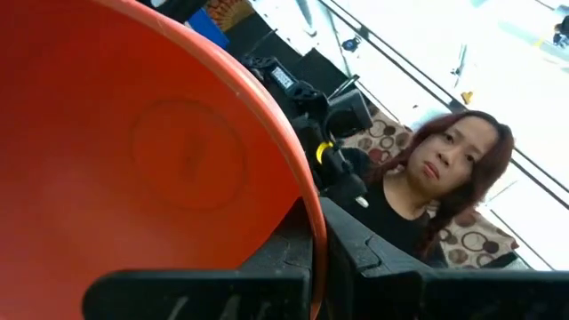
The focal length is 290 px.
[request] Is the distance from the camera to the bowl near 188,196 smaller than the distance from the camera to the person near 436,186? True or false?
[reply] true
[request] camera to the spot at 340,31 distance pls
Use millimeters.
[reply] Maybe 3060mm.
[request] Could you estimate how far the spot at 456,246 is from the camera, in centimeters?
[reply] Estimated at 169cm.
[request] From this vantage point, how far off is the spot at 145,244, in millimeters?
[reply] Maybe 143mm.
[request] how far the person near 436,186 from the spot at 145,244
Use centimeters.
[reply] My estimate is 67cm.
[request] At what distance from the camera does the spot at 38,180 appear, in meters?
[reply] Somewhere near 0.13m.
